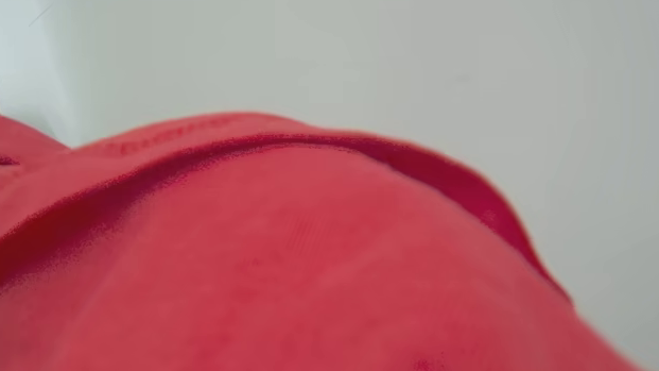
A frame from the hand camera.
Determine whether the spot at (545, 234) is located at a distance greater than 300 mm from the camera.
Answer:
Yep
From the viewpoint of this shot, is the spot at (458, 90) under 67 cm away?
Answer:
Yep
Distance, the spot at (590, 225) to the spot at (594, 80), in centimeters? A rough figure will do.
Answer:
About 12 cm
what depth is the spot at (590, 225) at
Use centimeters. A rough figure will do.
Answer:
About 49 cm
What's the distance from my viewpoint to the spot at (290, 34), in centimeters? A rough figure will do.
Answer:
About 62 cm
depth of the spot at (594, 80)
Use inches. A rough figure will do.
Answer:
About 18 in
